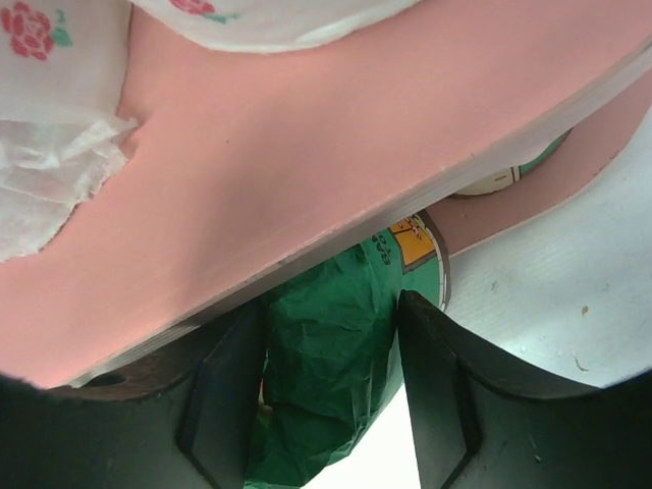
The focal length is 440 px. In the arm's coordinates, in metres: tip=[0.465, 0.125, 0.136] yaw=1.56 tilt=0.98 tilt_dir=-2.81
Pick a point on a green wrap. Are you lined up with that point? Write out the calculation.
Green wrap: at (335, 327)
Where the gripper would land if lowered straight down: (332, 298)
Offset right in the image ≈ 0.014 m
Offset up in the image ≈ -0.006 m
Image right, in the arm's axes = (cos(yaw), sin(yaw)) = (cos(1.56), sin(1.56)) = (0.011, 1.000)
Image up, in the arm's axes = (-sin(yaw), cos(yaw)) = (-1.000, 0.011)
Move = offset right · image right + offset up · image up = 0.014 · (0.011, 1.000) + (-0.006) · (-1.000, 0.011) = (0.006, 0.014) m
Target = tip + move = (0.465, 0.125) + (0.006, 0.014) = (0.471, 0.139) m
Length of the move = √(0.006² + 0.014²) = 0.015 m
Lined up (within 0.02 m)? 0.015 < 0.02, so yes
